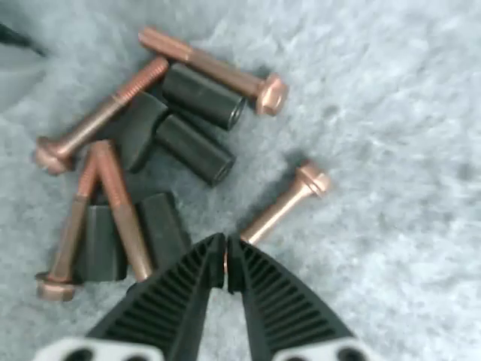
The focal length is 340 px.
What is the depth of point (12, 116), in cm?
16.7
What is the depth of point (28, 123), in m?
0.167
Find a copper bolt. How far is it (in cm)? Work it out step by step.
Location: (269, 92)
Edge pixels: (173, 37), (283, 103)
Size in pixels = √((283 - 173)² + (103 - 37)²) = 128 px
Physical size ≈ 6.1 cm
Distance from the camera = focal length × physical size / size in pixels = 340 × 6.1 / 128 = 16.2 cm
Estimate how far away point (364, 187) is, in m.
0.158
